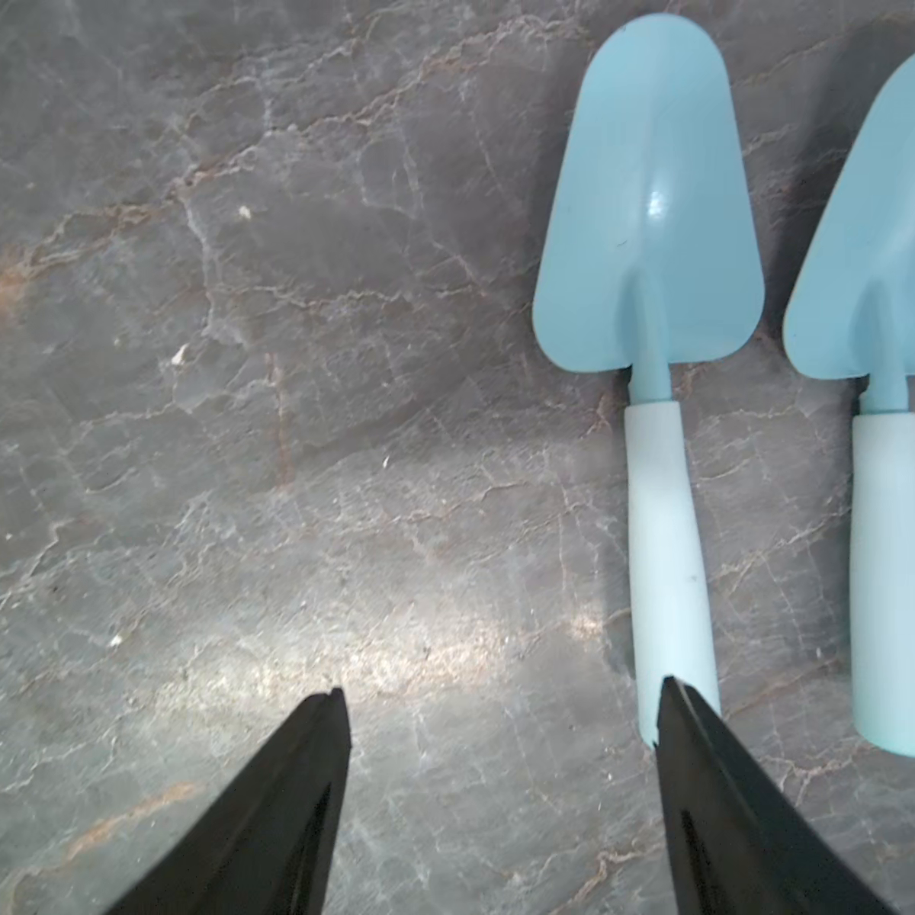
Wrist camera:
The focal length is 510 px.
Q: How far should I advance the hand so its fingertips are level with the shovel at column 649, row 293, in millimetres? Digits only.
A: 102
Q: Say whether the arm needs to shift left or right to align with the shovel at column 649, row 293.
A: right
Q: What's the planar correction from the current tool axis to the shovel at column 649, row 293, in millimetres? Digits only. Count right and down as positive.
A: (48, -55)
